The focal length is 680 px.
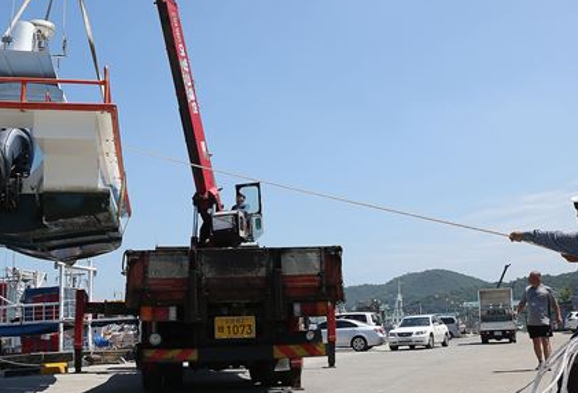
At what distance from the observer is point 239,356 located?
884 cm

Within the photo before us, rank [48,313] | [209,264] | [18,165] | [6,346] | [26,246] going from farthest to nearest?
[6,346] > [48,313] > [26,246] > [18,165] > [209,264]

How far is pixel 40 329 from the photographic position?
57.5 ft

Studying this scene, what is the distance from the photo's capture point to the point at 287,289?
898 centimetres

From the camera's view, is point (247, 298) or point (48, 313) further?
point (48, 313)

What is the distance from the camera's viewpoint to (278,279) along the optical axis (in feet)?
29.2

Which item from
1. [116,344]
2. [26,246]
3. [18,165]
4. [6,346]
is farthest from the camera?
[116,344]

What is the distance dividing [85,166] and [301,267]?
335cm

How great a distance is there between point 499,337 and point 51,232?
29792 millimetres

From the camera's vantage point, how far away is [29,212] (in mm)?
10368

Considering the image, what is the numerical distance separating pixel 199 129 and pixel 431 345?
1996 centimetres

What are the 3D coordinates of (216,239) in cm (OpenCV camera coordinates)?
(-132, 78, 1217)

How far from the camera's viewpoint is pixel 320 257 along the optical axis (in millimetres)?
9064

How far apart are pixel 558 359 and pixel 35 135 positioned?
272 inches

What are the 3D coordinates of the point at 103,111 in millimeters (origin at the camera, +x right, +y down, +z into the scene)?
(-2470, -1124, 8924)

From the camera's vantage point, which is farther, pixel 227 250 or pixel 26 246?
pixel 26 246

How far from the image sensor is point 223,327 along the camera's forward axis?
29.3 ft

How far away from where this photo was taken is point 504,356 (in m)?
18.5

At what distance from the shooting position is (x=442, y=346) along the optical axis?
106ft

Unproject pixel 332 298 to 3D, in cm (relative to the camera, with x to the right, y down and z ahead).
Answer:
(59, 138, 908)

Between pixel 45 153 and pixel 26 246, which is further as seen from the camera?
pixel 26 246

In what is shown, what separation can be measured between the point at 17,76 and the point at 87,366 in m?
9.42

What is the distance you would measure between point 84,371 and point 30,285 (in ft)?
38.3
